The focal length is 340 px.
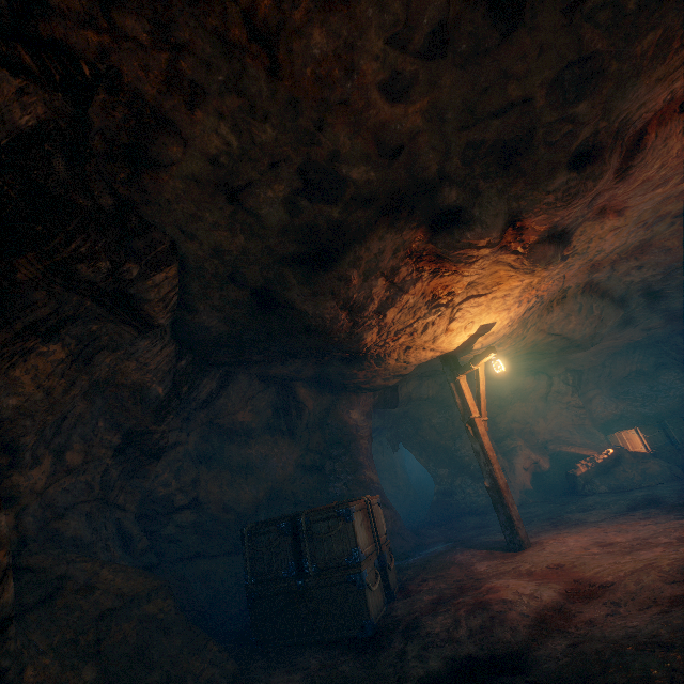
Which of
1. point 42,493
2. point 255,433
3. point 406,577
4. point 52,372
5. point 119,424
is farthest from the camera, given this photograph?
point 255,433

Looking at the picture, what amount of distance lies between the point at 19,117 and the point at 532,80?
174 inches

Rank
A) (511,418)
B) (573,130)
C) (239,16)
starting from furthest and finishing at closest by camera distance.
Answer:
1. (511,418)
2. (573,130)
3. (239,16)

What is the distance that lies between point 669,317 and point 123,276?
16100 millimetres

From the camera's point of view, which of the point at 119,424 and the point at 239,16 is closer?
the point at 239,16

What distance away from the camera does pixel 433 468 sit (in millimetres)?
16188

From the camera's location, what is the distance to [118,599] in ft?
14.5

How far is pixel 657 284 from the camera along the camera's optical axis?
9.17m

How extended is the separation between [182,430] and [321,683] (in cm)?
552

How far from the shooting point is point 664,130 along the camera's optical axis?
439 centimetres

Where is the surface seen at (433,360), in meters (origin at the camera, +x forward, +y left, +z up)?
(10.26, -2.74, -0.56)

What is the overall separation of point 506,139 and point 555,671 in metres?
5.34

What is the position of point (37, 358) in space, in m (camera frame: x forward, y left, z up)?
(3.83, 3.41, -0.19)

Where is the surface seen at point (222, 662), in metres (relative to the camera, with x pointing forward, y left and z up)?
(4.43, 1.54, -4.15)

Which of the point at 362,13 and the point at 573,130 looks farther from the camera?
the point at 573,130

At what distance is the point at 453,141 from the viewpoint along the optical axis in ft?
12.8

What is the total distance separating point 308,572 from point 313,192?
5.63m

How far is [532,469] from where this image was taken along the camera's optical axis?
15070 mm

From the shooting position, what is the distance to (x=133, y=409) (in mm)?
6133

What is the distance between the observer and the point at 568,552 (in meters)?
6.26

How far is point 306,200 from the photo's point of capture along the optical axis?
4238 mm

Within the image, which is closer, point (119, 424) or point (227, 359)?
point (119, 424)

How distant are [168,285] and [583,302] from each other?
10.4 m
